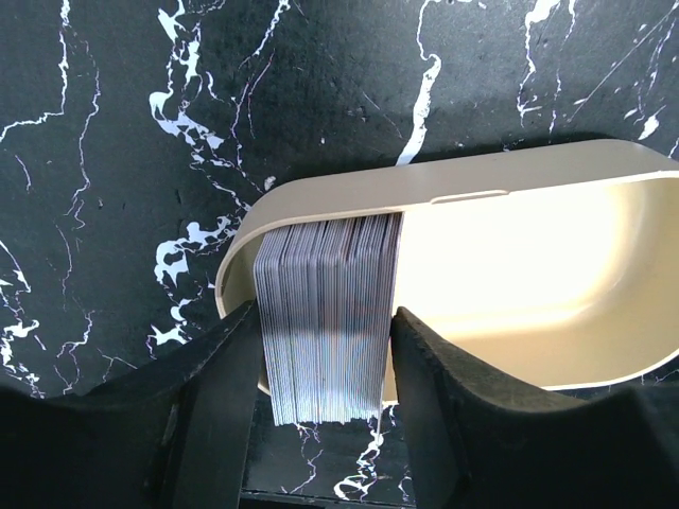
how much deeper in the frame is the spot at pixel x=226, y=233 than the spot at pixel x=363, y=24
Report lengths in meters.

Roughly 0.048m

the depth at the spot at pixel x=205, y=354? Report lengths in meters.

Roughly 0.093m

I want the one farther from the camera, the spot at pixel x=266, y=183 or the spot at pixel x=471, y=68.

The spot at pixel x=266, y=183

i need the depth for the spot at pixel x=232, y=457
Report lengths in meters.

Roughly 0.097m

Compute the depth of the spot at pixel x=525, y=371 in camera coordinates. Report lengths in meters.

Roughly 0.186m

